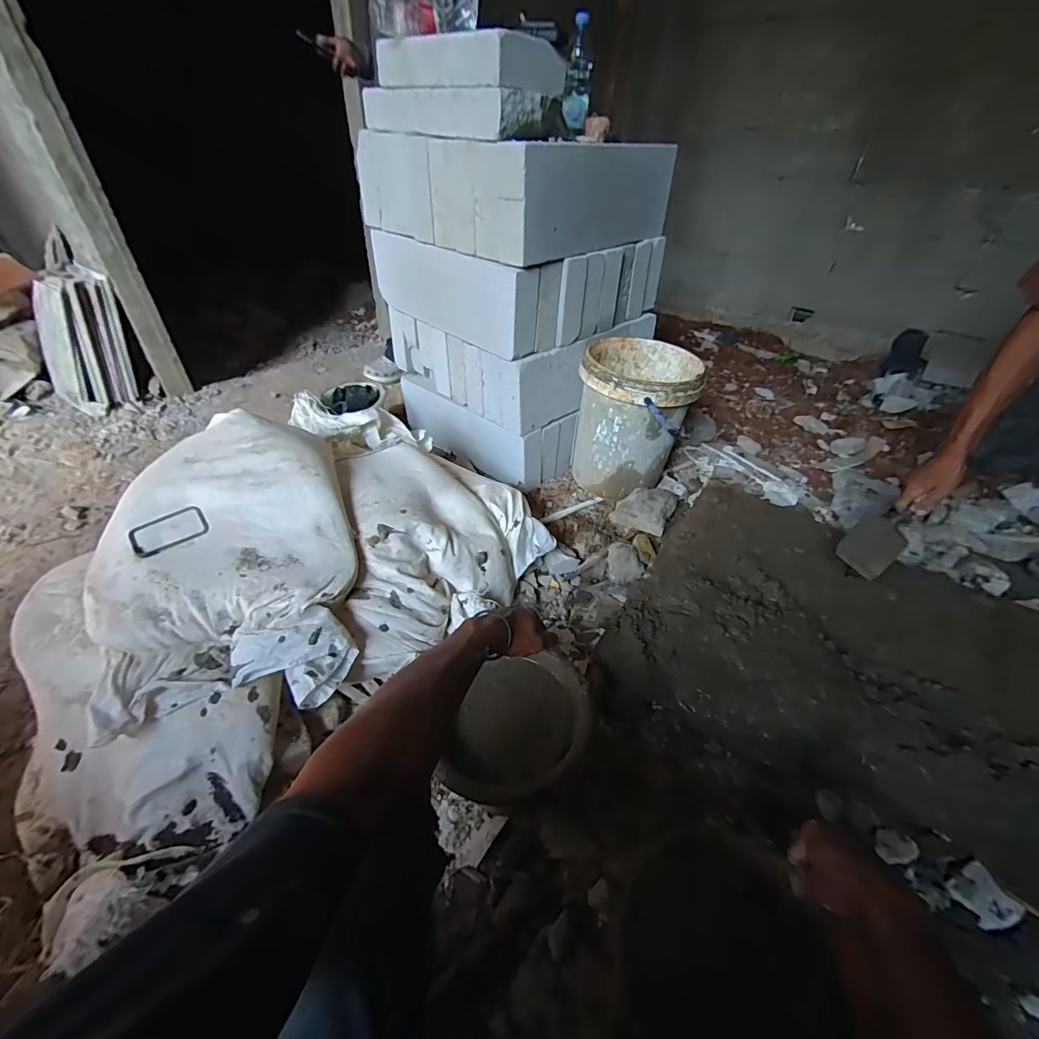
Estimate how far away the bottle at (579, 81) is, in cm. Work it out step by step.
Opposite edges: (584, 10), (573, 135)
Physical size ≈ 31.5 cm
Size in the image = √((584 − 573)² + (135 − 10)²) = 125 px
Focal length ≈ 440 px
Distance from the camera = focal length × physical size ÷ size in the image = 440 × 31.5 ÷ 125 = 110.9 cm
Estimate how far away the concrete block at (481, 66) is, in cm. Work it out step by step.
Opposite edges: (375, 55), (565, 64)
Physical size ≈ 39.1 cm
Size in the image = √((565 − 375)² + (64 − 55)²) = 190 px
Distance from the camera = focal length × physical size ÷ size in the image = 440 × 39.1 ÷ 190 = 90.5 cm
